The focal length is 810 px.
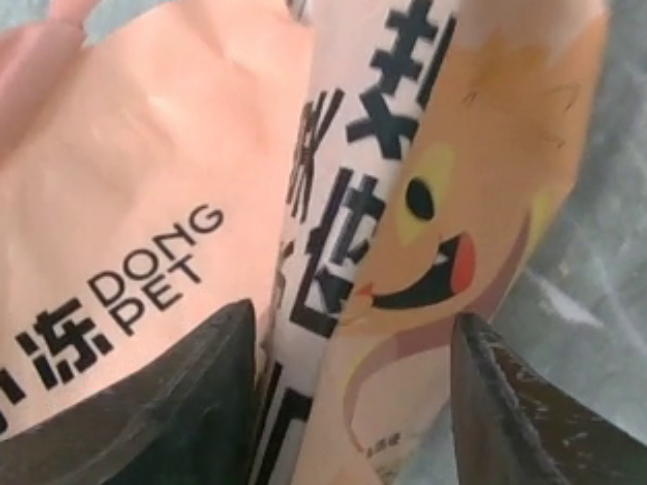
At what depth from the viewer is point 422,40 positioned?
131mm

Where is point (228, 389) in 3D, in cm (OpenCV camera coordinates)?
(-1.4, 2.2, 12.6)

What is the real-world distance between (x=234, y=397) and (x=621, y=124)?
0.191 meters

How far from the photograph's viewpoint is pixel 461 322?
0.134 metres

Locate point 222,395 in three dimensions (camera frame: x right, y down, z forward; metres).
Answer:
(-0.015, 0.022, 0.121)

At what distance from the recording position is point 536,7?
199 mm

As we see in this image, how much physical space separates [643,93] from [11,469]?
0.800ft

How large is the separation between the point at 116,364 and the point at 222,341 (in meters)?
0.074

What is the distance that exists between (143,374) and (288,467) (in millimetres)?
36

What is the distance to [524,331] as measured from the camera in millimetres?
271

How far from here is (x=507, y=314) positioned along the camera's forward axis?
273 mm

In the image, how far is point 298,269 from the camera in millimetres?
132

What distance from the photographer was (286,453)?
134 millimetres

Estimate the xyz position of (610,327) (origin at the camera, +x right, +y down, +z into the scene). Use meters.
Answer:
(0.096, 0.028, 0.265)

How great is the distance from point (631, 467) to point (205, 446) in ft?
0.188

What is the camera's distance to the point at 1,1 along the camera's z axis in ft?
1.051

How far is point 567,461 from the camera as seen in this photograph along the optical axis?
7.9 cm
